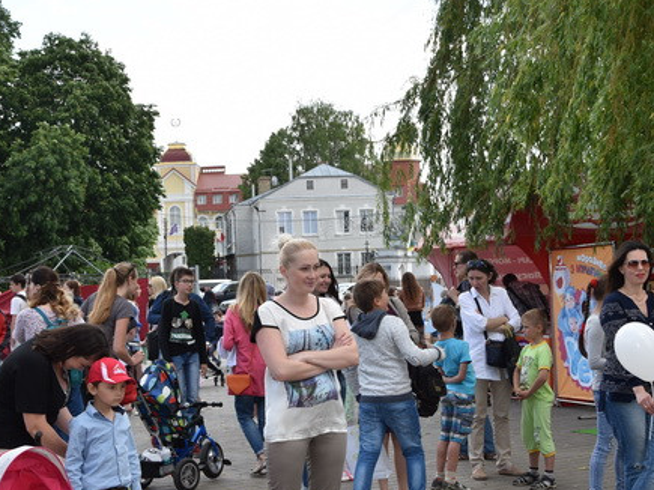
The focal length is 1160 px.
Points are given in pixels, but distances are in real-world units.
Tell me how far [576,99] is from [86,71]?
146ft

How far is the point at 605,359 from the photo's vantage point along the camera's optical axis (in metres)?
7.01

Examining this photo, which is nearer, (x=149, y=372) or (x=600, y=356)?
(x=600, y=356)

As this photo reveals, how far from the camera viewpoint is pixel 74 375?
7188mm

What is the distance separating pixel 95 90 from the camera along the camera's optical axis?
51.1 metres

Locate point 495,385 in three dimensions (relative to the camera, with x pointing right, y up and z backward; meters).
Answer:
(1.48, -1.23, -10.16)

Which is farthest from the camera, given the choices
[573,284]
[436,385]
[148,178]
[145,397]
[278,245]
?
[148,178]

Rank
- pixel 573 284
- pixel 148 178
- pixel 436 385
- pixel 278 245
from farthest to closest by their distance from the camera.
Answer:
pixel 148 178, pixel 573 284, pixel 436 385, pixel 278 245

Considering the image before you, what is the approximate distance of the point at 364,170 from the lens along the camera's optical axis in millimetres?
17479

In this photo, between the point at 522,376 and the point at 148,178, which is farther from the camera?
the point at 148,178

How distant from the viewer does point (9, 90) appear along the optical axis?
5114 cm

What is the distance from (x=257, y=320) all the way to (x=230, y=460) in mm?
6044

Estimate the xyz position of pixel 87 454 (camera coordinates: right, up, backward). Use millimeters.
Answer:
(-1143, -1003, -5548)

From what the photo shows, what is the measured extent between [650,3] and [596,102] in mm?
885

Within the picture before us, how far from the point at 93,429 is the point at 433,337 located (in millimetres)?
9831

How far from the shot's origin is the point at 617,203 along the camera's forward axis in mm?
11008

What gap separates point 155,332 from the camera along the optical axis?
39.6ft

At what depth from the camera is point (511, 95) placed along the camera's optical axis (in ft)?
35.2

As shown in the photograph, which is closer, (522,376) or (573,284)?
(522,376)

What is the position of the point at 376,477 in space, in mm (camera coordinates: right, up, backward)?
(364, -1703, -8477)

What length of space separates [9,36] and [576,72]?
165 feet

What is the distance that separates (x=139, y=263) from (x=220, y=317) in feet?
87.2

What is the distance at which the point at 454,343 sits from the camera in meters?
9.07
